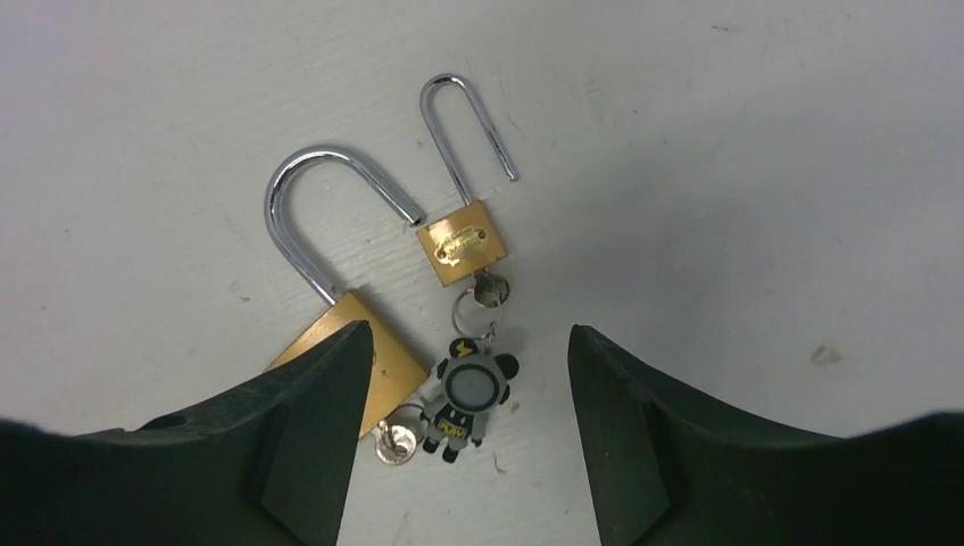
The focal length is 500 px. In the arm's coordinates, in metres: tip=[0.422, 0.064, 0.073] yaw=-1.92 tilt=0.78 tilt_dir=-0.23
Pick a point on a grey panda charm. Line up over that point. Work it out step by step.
Grey panda charm: at (473, 374)
Going straight down, the gripper lands at: (487, 301)
Offset right in the picture ≈ -0.004 m
Offset up in the picture ≈ -0.027 m
Picture right, in the arm's axes = (cos(yaw), sin(yaw)) = (cos(-1.92), sin(-1.92)) = (-0.342, -0.940)
Picture up, in the arm's axes = (-sin(yaw), cos(yaw)) = (0.940, -0.342)
Move = offset right · picture right + offset up · picture up = -0.004 · (-0.342, -0.940) + (-0.027) · (0.940, -0.342) = (-0.024, 0.013) m
Goal = tip + move = (0.422, 0.064) + (-0.024, 0.013) = (0.398, 0.077) m
Length of the move = √((-0.024)² + 0.013²) = 0.027 m
Lined up to begin with (within 0.02 m)? 0.027 ≥ 0.02, so no
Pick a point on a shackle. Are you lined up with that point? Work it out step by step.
Shackle: at (316, 154)
Going straight down, the gripper lands at: (487, 301)
Offset right in the picture ≈ -0.074 m
Offset up in the picture ≈ 0.063 m
Picture right, in the arm's axes = (cos(yaw), sin(yaw)) = (cos(-1.92), sin(-1.92)) = (-0.342, -0.940)
Picture up, in the arm's axes = (-sin(yaw), cos(yaw)) = (0.940, -0.342)
Move = offset right · picture right + offset up · picture up = -0.074 · (-0.342, -0.940) + 0.063 · (0.940, -0.342) = (0.085, 0.048) m
Goal = tip + move = (0.422, 0.064) + (0.085, 0.048) = (0.507, 0.112) m
Length of the move = √(0.085² + 0.048²) = 0.098 m
Lined up (within 0.02 m)? 0.098 ≥ 0.02, so no
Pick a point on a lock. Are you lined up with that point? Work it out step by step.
Lock: at (399, 374)
Going straight down, the gripper lands at: (487, 301)
Offset right in the picture ≈ -0.036 m
Offset up in the picture ≈ -0.030 m
Picture right, in the arm's axes = (cos(yaw), sin(yaw)) = (cos(-1.92), sin(-1.92)) = (-0.342, -0.940)
Picture up, in the arm's axes = (-sin(yaw), cos(yaw)) = (0.940, -0.342)
Move = offset right · picture right + offset up · picture up = -0.036 · (-0.342, -0.940) + (-0.030) · (0.940, -0.342) = (-0.016, 0.044) m
Goal = tip + move = (0.422, 0.064) + (-0.016, 0.044) = (0.406, 0.108) m
Length of the move = √((-0.016)² + 0.044²) = 0.047 m
Lined up (within 0.02 m)? 0.047 ≥ 0.02, so no
